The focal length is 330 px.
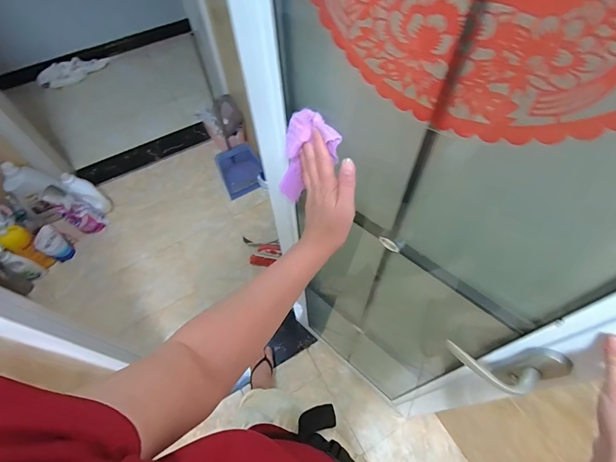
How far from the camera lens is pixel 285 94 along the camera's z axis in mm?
427

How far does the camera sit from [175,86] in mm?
2095

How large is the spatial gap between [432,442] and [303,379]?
49.1cm

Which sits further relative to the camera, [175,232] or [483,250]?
[175,232]

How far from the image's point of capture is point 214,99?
1728 millimetres

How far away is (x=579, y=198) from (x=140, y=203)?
176.1cm

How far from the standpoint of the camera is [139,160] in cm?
183.8

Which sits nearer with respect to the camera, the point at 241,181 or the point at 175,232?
the point at 175,232

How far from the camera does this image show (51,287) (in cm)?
142.2

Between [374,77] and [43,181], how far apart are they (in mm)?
1744

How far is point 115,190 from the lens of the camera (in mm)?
1751

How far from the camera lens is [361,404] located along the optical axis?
3.951 feet

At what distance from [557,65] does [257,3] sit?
0.291m

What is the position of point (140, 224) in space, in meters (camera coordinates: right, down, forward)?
(-0.827, -0.031, 1.620)

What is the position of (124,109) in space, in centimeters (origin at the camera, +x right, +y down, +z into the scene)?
(-117.1, -77.2, 208.6)

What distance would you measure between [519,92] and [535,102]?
0.045 feet

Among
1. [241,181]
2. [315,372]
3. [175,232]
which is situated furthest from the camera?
[241,181]

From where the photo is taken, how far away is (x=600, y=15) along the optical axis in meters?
0.180

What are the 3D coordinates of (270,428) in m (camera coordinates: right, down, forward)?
(-0.051, 0.271, 0.449)

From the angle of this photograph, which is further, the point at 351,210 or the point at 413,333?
the point at 413,333

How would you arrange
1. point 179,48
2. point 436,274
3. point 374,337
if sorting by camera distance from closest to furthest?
point 436,274
point 374,337
point 179,48

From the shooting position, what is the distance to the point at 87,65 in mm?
2193

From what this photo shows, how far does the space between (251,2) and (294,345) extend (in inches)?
47.52
